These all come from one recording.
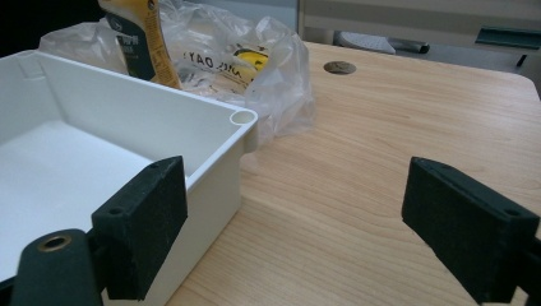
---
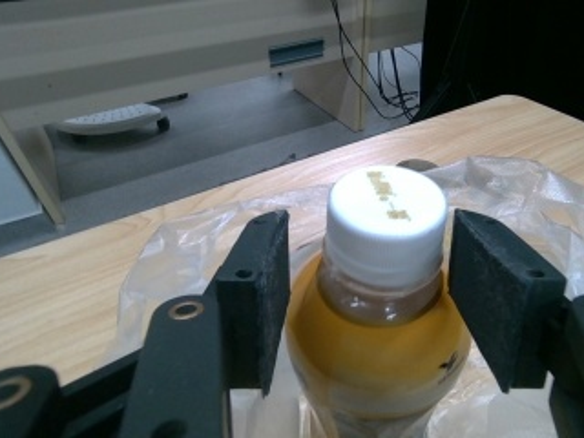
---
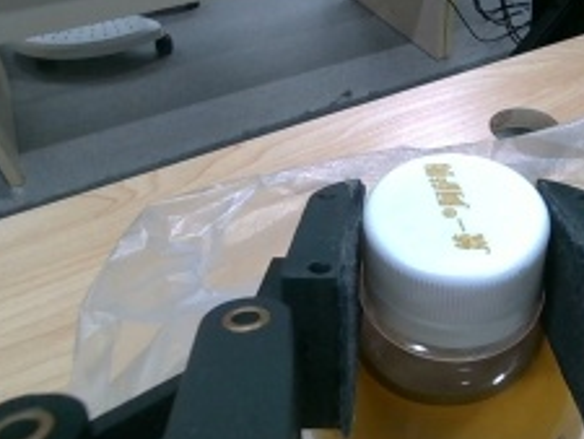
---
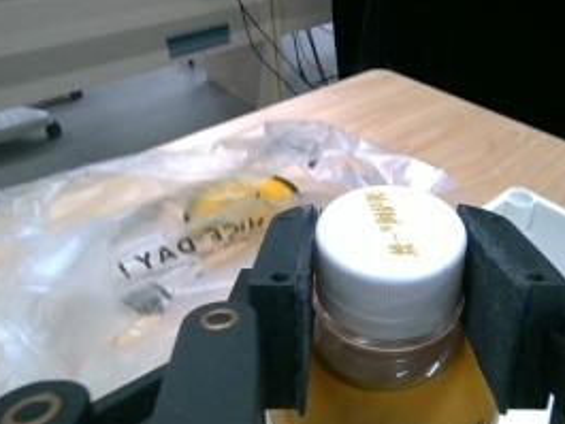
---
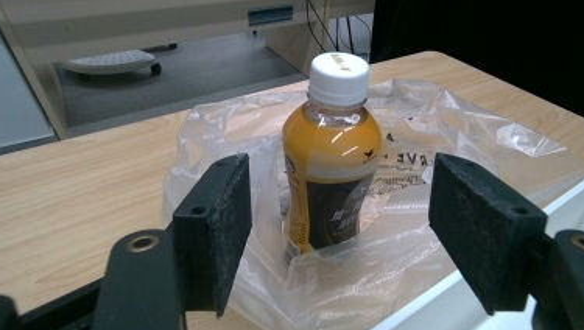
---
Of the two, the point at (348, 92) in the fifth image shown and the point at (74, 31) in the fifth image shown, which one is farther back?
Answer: The point at (74, 31) in the fifth image shown.
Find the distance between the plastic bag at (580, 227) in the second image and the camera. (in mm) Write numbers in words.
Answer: Two hundred twenty-four millimetres.
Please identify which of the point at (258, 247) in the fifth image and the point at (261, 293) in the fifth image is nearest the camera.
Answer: The point at (261, 293) in the fifth image.
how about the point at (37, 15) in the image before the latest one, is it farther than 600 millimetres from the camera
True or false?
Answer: True.
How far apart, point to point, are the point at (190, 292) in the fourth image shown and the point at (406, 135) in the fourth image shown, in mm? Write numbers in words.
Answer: Three hundred two millimetres.
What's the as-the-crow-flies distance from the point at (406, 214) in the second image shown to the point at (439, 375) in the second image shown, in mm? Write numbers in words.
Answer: Thirty-eight millimetres.
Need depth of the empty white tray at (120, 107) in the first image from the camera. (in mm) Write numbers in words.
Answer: Two hundred sixty millimetres.
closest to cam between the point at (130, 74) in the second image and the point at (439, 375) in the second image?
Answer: The point at (439, 375) in the second image.
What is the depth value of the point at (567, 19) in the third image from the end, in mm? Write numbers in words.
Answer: One thousand two hundred fifty-four millimetres.
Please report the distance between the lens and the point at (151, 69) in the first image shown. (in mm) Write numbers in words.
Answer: Three hundred twenty-eight millimetres.
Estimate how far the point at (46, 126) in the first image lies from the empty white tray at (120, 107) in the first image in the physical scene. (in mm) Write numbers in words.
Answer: One hundred thirty-two millimetres.
